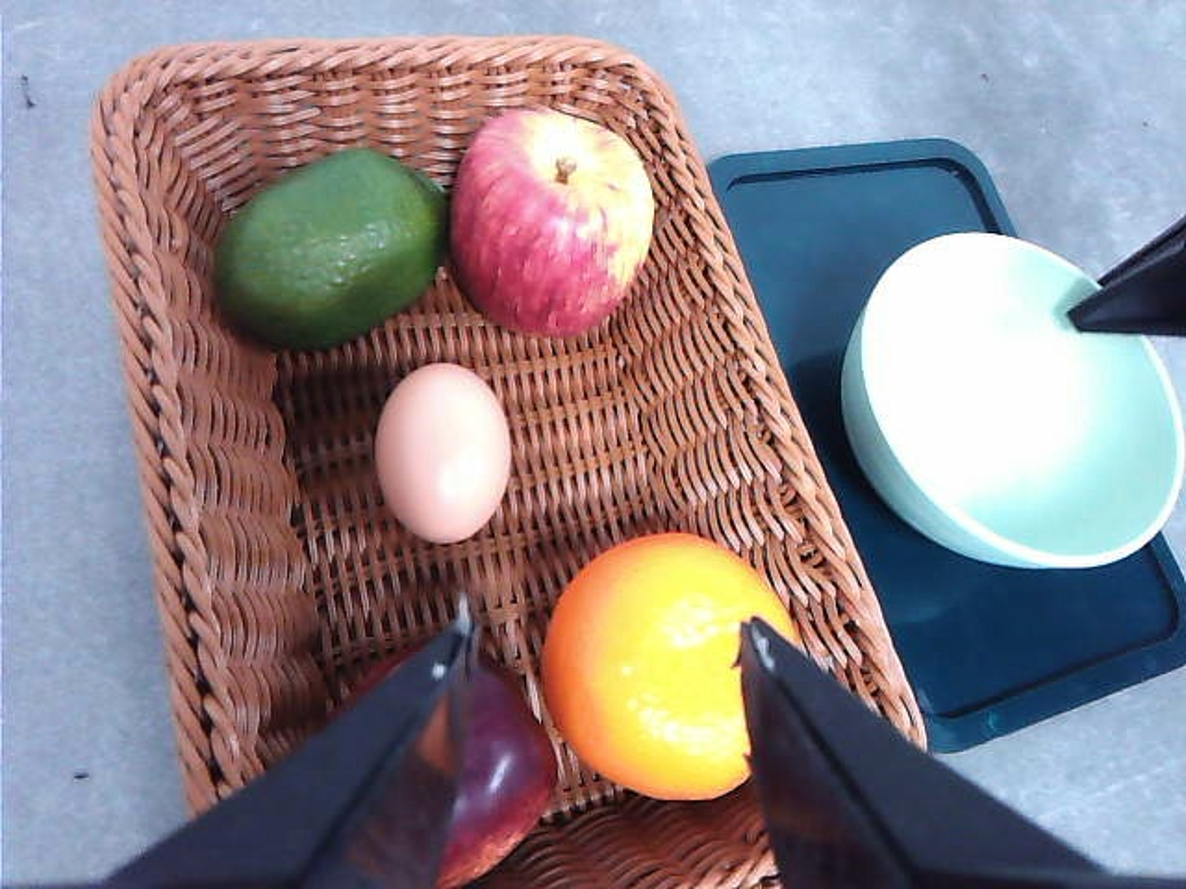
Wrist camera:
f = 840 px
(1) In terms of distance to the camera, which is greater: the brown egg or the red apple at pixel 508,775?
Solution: the brown egg
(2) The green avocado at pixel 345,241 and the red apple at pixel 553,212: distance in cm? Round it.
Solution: 7cm
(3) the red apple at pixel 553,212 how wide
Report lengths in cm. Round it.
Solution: 7cm
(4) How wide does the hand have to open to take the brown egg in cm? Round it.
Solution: 4cm
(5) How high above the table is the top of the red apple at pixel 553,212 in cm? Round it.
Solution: 8cm
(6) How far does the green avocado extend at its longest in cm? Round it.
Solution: 8cm
